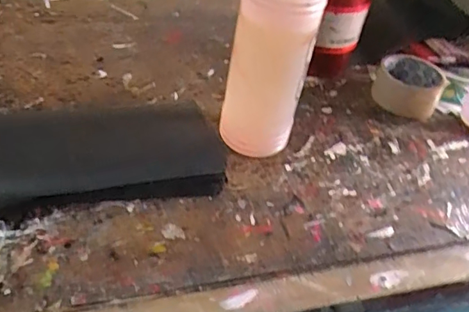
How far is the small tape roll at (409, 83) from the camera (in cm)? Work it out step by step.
Endpoints: (376, 70), (439, 100)
Real size ≈ 9.7 cm
Size in the image = sqrt((439 - 376)^2 + (100 - 70)^2) = 70 px
Focal length ≈ 510 px
Depth = focal length * real size / size in the image = 510 * 9.7 / 70 = 70.7 cm
